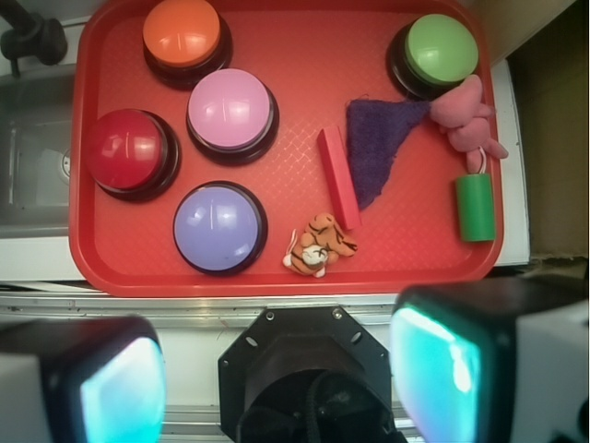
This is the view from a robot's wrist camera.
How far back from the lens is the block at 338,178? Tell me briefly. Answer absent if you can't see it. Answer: 0.26 m or so.
